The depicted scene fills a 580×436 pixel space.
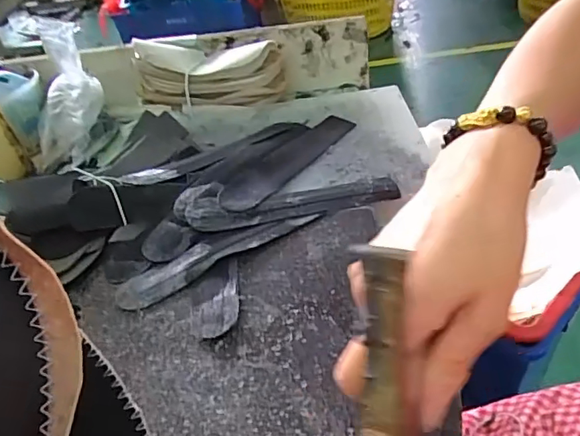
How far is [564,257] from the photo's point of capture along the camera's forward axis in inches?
29.03

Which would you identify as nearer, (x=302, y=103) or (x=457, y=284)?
(x=457, y=284)

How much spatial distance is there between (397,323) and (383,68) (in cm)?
218.5

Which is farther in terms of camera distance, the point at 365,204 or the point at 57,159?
the point at 57,159

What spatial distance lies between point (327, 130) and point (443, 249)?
325 mm

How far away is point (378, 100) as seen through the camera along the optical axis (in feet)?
1.835

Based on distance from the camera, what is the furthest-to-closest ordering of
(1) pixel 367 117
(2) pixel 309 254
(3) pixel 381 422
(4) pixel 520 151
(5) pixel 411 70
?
(5) pixel 411 70
(1) pixel 367 117
(2) pixel 309 254
(4) pixel 520 151
(3) pixel 381 422

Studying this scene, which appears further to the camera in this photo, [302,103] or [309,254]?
[302,103]

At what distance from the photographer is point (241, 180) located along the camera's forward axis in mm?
462

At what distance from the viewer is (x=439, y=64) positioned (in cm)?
225.0

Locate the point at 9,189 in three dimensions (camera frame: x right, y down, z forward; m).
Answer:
(-0.235, -0.024, 0.437)

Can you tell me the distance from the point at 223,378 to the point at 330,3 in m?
2.169

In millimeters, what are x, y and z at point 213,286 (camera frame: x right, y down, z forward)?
(-55, 49, 376)

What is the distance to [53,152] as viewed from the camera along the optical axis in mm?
561

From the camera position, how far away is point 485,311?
0.732 ft

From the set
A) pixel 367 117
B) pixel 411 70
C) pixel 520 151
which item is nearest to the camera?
pixel 520 151

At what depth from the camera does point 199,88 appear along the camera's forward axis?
57.2 centimetres

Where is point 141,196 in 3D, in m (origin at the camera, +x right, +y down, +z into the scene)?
(-0.127, -0.019, 0.447)

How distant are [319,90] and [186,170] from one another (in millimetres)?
245

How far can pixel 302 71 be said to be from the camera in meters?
0.627

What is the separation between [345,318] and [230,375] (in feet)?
0.273

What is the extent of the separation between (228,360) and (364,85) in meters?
0.425

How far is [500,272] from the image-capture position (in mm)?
220
